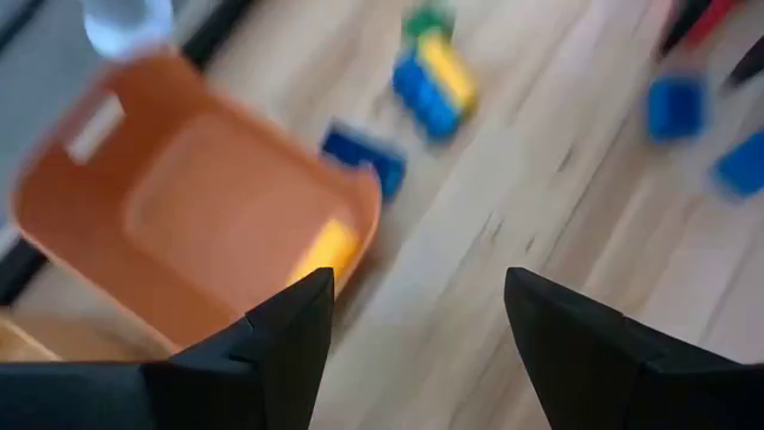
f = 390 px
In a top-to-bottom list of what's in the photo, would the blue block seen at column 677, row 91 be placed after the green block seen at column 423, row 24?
Yes

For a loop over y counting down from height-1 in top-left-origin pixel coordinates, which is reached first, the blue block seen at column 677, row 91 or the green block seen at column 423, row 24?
The blue block

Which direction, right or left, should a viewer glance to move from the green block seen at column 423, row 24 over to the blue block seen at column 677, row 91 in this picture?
Right

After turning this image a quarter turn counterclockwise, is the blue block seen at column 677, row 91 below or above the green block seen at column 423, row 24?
Above

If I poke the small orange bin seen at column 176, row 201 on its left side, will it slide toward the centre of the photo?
Yes

